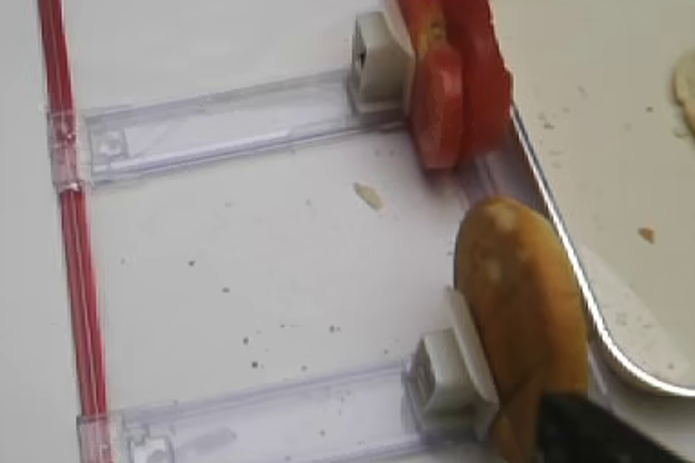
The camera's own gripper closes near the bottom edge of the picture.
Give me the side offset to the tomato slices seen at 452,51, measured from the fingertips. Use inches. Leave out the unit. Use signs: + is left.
-2.9
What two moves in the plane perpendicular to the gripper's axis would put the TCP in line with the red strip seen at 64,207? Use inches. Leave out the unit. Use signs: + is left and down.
(+3.1, +1.9)
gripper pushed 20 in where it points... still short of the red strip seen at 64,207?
no
